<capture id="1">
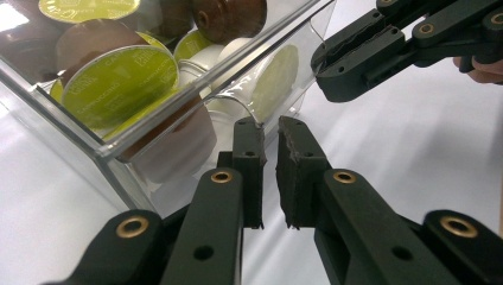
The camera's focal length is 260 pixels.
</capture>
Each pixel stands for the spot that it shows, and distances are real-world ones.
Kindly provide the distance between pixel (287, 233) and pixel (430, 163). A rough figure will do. Somewhere around 5 inches.
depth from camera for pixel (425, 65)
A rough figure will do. 5 inches from the camera.
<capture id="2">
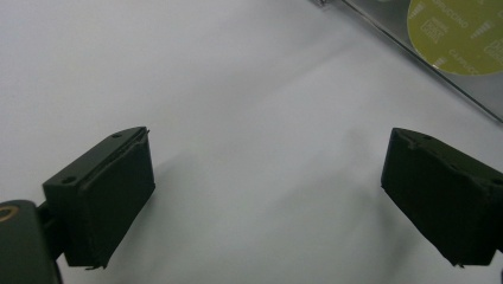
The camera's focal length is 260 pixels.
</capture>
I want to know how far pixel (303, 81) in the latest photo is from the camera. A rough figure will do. That's 5 inches.
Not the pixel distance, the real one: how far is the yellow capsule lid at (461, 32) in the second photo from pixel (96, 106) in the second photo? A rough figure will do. About 7 inches.
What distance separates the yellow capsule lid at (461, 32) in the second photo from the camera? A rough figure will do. Estimated at 4 inches.
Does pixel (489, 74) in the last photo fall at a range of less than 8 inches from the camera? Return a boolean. True
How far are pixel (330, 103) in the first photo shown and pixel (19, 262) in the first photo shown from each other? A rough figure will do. About 10 inches.
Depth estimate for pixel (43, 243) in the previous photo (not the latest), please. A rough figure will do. I'd estimate 6 inches.
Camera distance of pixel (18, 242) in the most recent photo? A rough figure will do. Around 2 inches.
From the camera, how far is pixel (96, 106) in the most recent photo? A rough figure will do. It's about 5 inches away.
